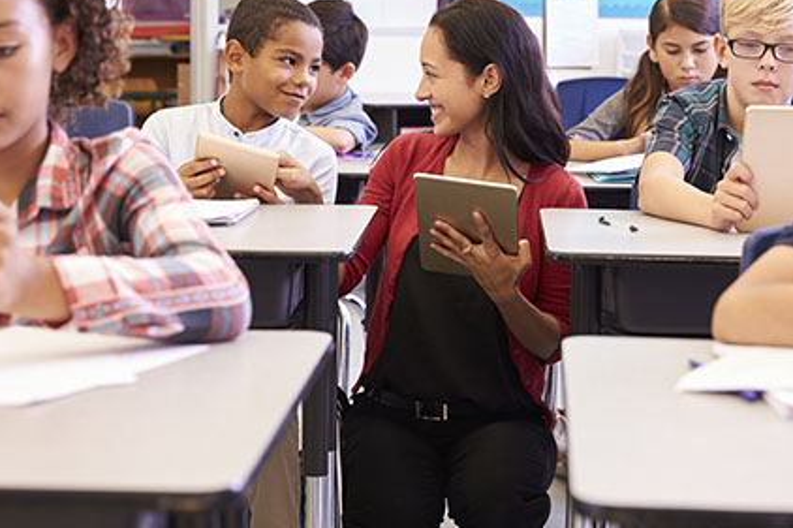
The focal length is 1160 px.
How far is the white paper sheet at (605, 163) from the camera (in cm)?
292.4
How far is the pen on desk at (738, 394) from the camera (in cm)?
100.9
